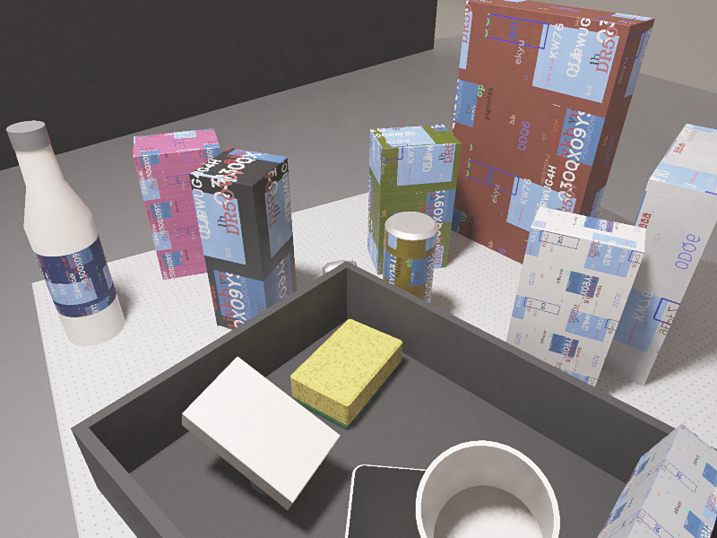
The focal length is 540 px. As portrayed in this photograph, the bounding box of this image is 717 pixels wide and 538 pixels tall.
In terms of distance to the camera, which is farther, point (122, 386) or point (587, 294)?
point (122, 386)

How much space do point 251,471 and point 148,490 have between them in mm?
111

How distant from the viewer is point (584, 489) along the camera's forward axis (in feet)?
1.443

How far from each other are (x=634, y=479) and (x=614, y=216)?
551mm

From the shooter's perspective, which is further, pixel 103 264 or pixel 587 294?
pixel 103 264

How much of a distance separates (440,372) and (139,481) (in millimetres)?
289

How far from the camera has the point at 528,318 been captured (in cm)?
49.8

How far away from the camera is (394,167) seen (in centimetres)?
60.9

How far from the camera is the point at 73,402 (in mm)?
514

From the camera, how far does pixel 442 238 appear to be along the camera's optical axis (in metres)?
0.679

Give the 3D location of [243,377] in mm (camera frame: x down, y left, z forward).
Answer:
(84, 90, 421)

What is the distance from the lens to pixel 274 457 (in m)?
0.391

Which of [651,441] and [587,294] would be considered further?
[587,294]

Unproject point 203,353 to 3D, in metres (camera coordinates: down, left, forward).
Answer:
(0.073, 0.133, 0.463)

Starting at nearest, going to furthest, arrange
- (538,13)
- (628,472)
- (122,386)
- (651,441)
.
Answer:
1. (651,441)
2. (628,472)
3. (122,386)
4. (538,13)

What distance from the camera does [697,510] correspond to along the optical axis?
312 mm

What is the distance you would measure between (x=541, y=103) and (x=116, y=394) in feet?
1.783

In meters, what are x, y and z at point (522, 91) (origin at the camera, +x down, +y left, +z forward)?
(-0.202, -0.188, 0.617)

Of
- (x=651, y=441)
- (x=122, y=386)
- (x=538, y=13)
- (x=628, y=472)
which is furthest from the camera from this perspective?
(x=538, y=13)

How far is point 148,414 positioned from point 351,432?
0.173 metres

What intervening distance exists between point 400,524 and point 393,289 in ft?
0.720

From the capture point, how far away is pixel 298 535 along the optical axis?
0.406 meters

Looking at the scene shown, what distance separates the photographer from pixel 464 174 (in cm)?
72.6
